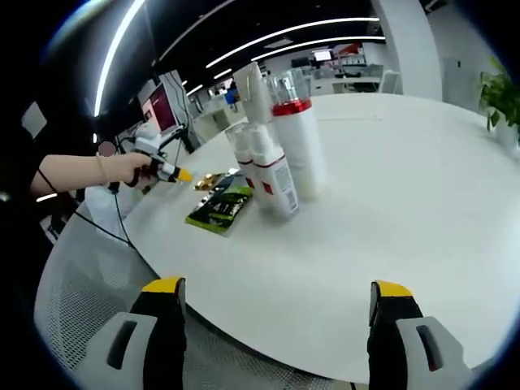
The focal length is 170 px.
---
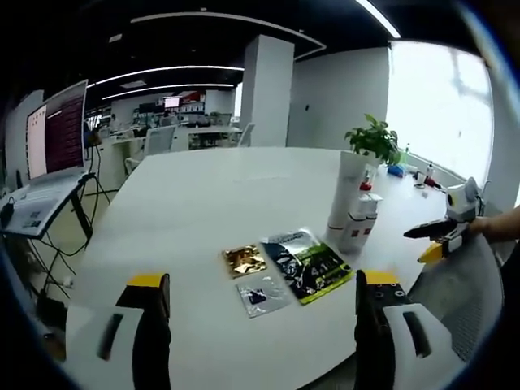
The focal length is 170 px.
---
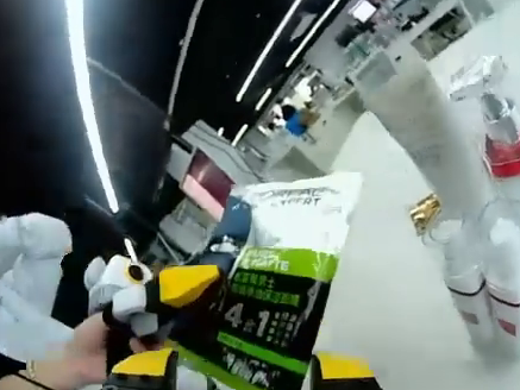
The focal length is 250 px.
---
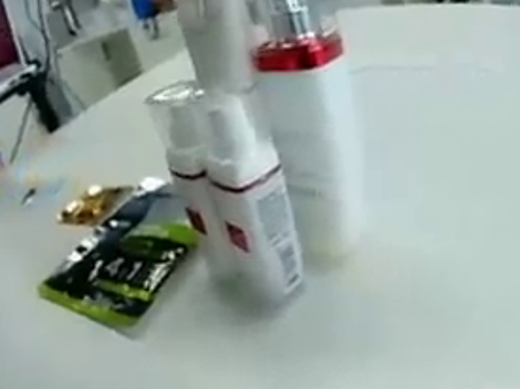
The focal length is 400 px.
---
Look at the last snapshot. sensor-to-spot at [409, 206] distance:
26.9 cm
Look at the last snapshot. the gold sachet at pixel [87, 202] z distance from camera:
38.8 cm
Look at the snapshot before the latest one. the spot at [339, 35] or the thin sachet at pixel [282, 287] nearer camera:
the thin sachet at pixel [282, 287]
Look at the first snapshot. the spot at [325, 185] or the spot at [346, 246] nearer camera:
the spot at [346, 246]
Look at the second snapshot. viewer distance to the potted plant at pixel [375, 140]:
82.7 cm
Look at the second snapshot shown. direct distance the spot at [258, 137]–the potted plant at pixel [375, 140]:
239.3 cm
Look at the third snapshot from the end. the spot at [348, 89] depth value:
230.6 cm
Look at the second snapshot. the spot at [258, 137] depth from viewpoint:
298.7 cm
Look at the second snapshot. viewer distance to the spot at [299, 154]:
110.8 cm
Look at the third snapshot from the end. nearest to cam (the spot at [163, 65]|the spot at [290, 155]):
the spot at [290, 155]
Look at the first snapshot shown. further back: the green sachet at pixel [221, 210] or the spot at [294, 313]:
the green sachet at pixel [221, 210]
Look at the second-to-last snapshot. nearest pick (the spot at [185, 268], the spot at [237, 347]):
the spot at [237, 347]
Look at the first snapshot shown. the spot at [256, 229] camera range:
22.5 cm
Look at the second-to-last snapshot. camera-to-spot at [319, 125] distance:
278.7 cm
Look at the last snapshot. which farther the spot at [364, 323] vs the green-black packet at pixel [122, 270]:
the green-black packet at pixel [122, 270]
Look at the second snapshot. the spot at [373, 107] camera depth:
201.1 cm
